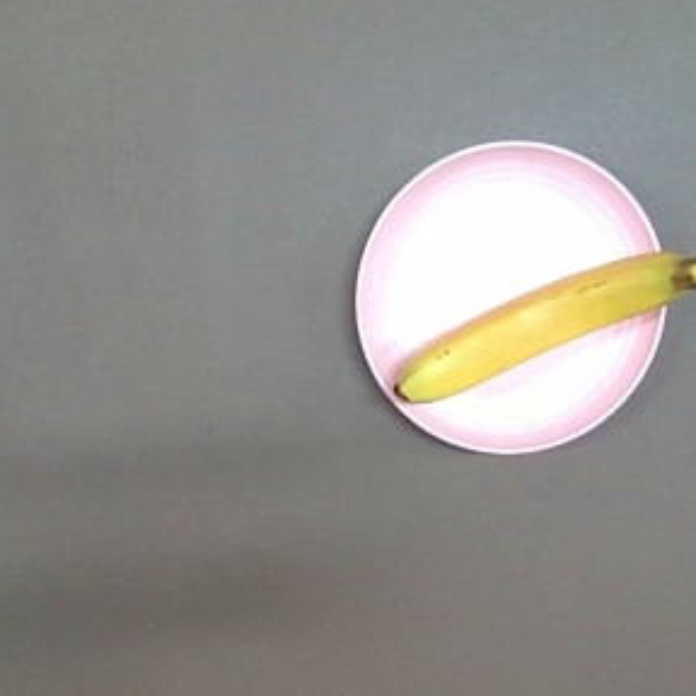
Q: Suppose a toy car drives from the pink plate @ (x=506, y=218) straight to the photo's left side. Does it have to cross the middle of the photo?
A: yes
Q: Which edge of the photo, right or left, is the pink plate @ (x=506, y=218) farther from?
A: left
